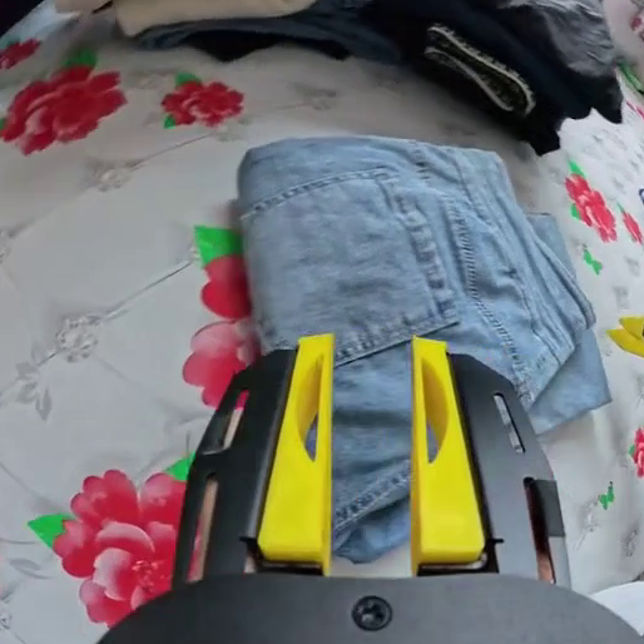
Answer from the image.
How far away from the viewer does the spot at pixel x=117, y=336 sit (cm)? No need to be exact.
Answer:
27cm
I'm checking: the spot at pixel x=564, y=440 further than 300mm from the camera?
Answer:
yes
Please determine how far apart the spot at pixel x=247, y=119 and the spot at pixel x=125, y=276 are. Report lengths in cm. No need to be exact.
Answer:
23cm
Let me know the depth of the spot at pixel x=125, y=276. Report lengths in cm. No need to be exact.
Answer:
29cm
